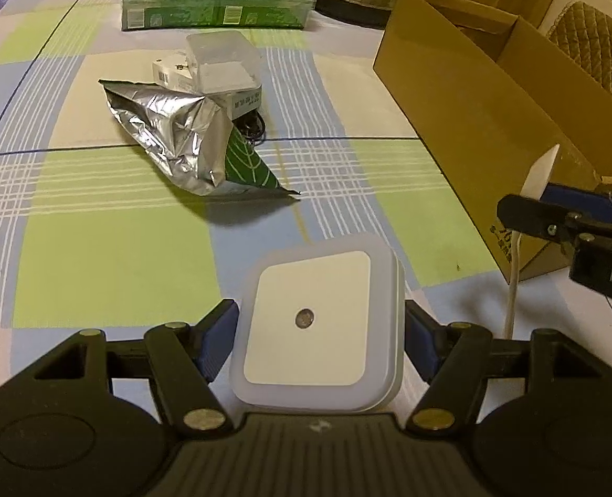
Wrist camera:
**Question:** In this picture, how far from the camera is the checked worktop seen at column 107, row 256?
**Answer:** roughly 252 mm

**Question:** camera to pixel column 366, row 119 distance pls
**Answer:** roughly 408 mm

**Question:** Range to pixel column 404, row 63?
**Answer:** roughly 407 mm

**Question:** Relative to the camera, is pixel column 67, row 220 farther off than pixel column 497, row 467?
**Answer:** yes

**Question:** Depth estimate for pixel column 327, row 172, please.
**Answer:** roughly 346 mm

